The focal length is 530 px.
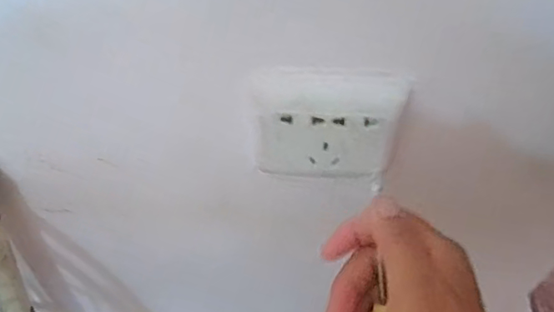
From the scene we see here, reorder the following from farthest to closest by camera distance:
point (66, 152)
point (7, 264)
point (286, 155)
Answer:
point (66, 152) → point (7, 264) → point (286, 155)

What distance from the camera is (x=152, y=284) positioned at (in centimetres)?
69.8

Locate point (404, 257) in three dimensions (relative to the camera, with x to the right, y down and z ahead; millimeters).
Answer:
(60, 48, 251)

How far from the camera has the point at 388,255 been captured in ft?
0.842

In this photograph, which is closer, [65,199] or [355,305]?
[355,305]

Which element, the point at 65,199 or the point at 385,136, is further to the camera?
the point at 65,199

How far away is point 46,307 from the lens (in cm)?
58.1

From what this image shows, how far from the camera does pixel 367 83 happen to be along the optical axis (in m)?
0.276

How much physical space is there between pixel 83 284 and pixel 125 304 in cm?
6.4

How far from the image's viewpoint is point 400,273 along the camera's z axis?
0.250 meters

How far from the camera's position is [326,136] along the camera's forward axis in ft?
0.989

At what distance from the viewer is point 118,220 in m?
0.683

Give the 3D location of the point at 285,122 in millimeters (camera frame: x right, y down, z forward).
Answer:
(5, -19, 294)

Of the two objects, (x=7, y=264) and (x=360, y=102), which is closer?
(x=360, y=102)

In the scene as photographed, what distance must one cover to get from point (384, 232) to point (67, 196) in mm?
508

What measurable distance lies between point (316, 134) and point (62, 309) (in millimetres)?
430

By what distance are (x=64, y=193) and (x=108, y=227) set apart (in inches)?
2.70

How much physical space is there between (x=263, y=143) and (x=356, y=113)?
0.057 m

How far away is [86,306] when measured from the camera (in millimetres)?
583

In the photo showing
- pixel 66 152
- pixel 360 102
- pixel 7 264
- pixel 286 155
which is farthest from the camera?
pixel 66 152

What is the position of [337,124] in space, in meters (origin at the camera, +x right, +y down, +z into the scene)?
(0.033, -0.017, 0.293)

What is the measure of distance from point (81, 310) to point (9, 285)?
175 millimetres

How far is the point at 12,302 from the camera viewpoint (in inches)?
17.45
